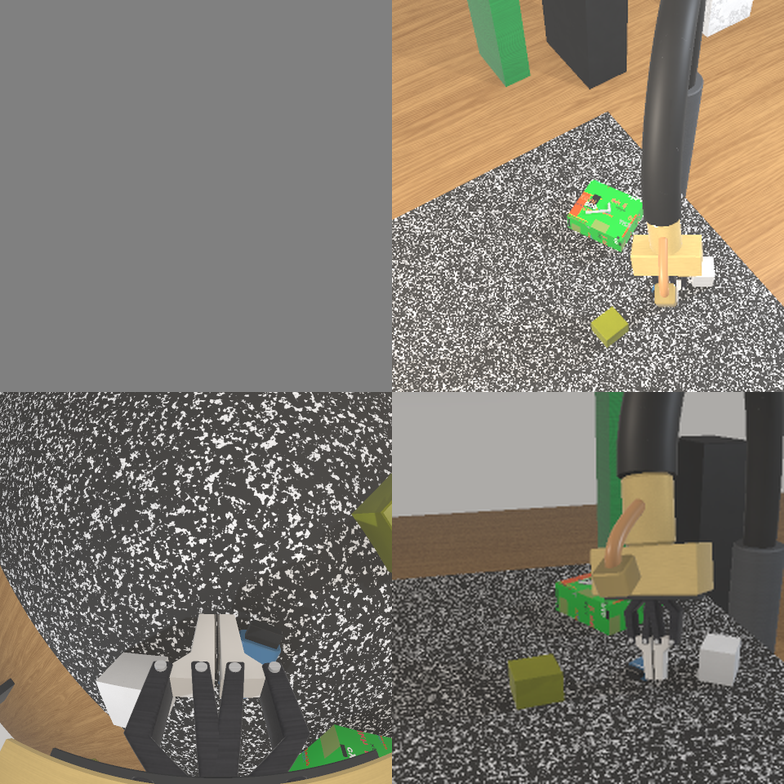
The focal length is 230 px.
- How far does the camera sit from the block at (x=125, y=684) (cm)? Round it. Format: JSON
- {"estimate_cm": 12}
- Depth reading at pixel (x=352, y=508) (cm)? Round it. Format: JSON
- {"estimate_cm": 9}
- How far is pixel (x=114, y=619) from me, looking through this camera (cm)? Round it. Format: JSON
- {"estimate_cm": 15}
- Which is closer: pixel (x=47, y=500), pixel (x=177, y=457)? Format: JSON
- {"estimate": "pixel (x=177, y=457)"}
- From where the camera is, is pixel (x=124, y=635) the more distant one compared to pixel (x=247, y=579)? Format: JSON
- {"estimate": true}
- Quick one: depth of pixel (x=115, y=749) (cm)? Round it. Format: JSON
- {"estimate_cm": 139}
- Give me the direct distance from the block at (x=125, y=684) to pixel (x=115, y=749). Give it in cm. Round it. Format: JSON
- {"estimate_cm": 185}
